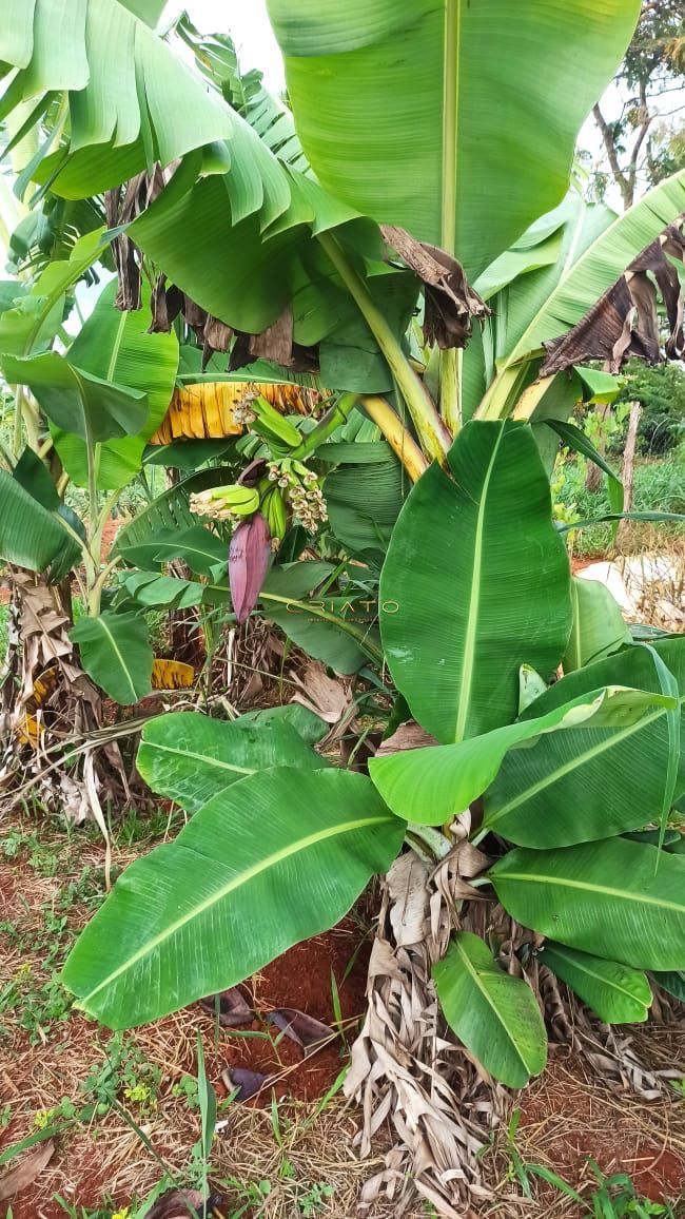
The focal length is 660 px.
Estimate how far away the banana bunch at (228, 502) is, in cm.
102.2
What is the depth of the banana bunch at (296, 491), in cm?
106.0
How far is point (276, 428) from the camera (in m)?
1.091
